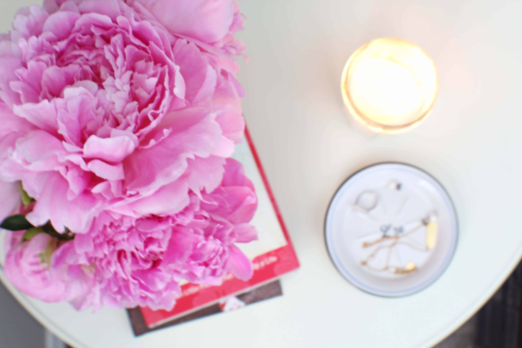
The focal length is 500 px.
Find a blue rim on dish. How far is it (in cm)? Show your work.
Pixel: (330, 233)
Opposite edges: (324, 237), (457, 221)
Apparent size = √((457 - 324)² + (237 - 221)²) = 134 px
Physical size ≈ 11.0 cm
Depth = focal length × physical size / apparent size = 500 × 11.0 / 134 = 41.0 cm
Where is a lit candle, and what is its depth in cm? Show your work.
Pixel: (390, 84)
Opposite edges: (348, 59), (429, 109)
Apparent size = √((429 - 348)² + (109 - 59)²) = 95 px
Physical size ≈ 7.7 cm
Depth = focal length × physical size / apparent size = 500 × 7.7 / 95 = 40.5 cm
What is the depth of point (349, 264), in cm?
42.0
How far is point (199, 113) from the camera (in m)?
0.242
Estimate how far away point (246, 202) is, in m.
0.272
